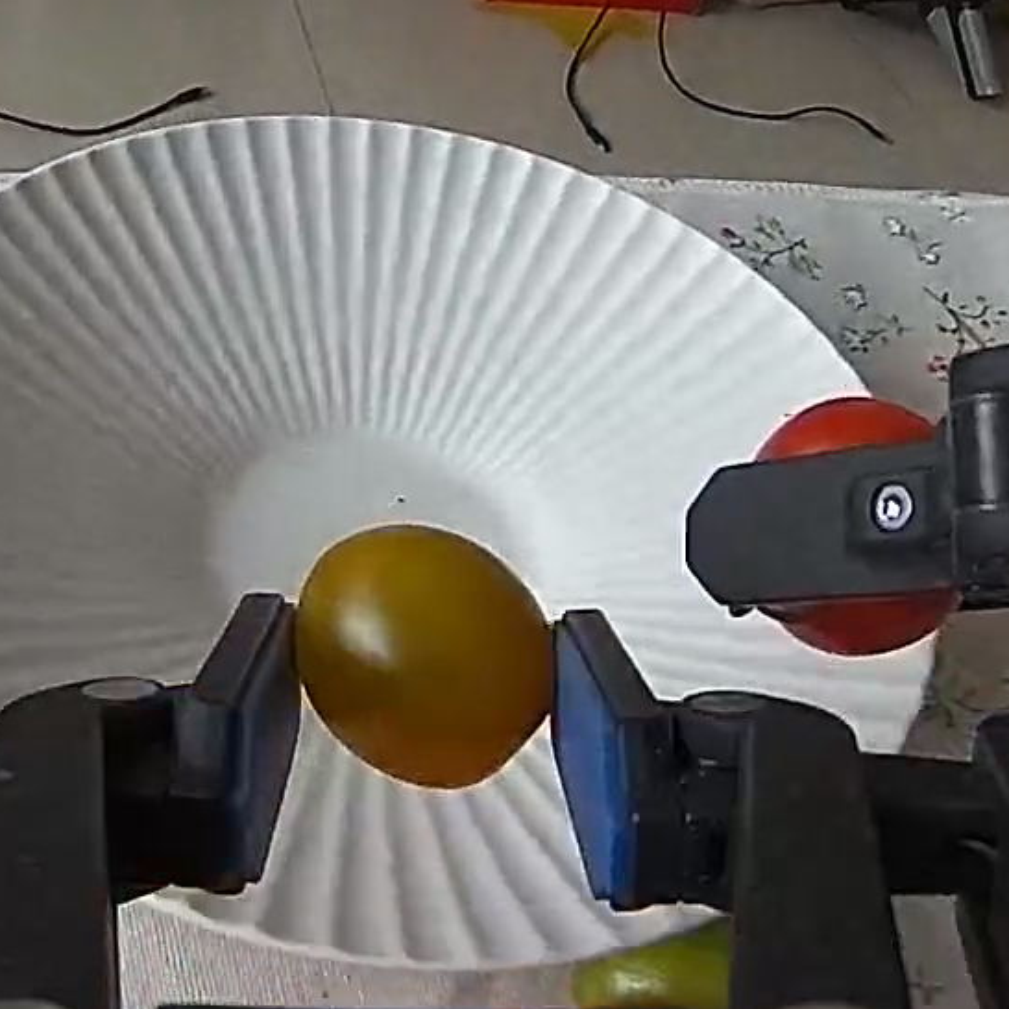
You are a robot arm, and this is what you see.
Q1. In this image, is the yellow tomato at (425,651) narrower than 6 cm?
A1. yes

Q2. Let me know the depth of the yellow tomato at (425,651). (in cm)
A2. 13.9

